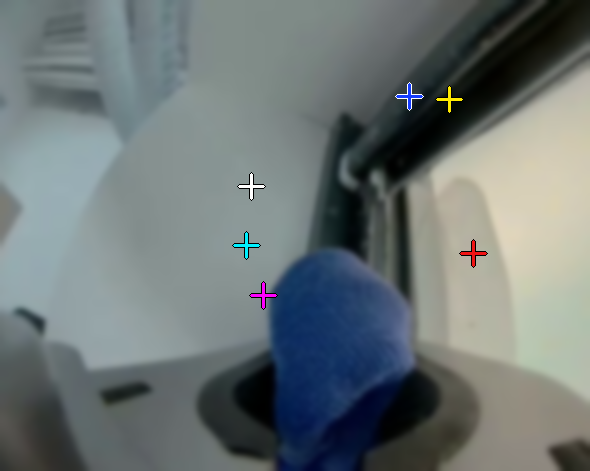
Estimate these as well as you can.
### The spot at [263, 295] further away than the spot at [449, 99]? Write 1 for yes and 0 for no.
1

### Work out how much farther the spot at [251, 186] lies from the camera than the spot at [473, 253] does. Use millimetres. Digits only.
95

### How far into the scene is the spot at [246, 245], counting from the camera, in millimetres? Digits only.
184

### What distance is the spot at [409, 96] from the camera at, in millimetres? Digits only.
97

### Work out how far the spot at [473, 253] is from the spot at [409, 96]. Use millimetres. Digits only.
133

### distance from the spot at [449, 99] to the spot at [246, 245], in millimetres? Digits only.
196

